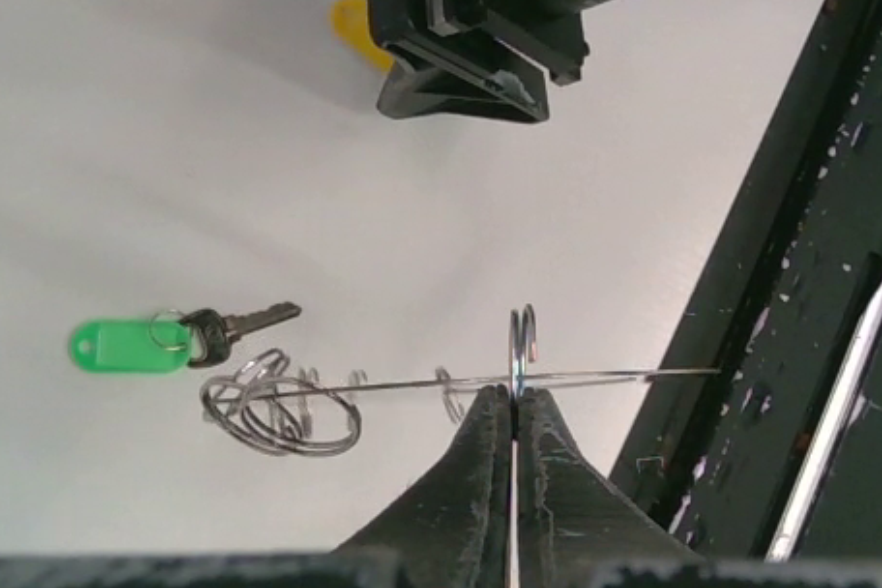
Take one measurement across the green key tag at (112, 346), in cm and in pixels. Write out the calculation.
Real span: about 4.9 cm
Edges: (70, 346), (190, 346)
Span in pixels = 190 - 70 = 120 px
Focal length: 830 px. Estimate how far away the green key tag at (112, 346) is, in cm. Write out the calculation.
Depth = focal length * real span / span in pixels = 830 * 4.9 / 120 = 33.9 cm
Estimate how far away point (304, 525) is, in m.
0.354
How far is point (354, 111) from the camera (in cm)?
38.7
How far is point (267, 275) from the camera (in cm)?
36.8
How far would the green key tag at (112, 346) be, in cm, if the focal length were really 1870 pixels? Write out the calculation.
Depth = focal length * real span / span in pixels = 1870 * 4.9 / 120 = 76.4 cm
